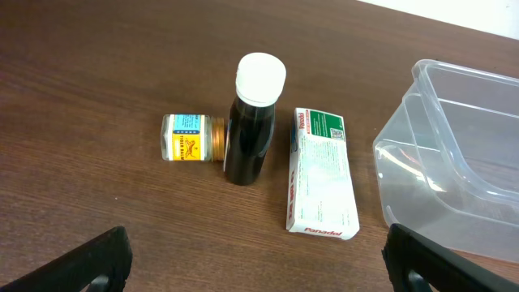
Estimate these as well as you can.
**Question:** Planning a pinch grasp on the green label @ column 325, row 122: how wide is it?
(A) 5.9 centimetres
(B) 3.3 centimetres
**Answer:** B

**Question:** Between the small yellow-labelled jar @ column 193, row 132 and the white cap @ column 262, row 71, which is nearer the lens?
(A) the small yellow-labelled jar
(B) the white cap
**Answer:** B

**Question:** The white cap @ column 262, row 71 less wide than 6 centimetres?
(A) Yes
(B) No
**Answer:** A

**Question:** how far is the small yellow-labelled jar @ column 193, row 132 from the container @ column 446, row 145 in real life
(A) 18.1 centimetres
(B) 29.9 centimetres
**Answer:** A

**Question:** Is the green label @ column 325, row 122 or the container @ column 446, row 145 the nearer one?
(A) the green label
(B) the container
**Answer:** B

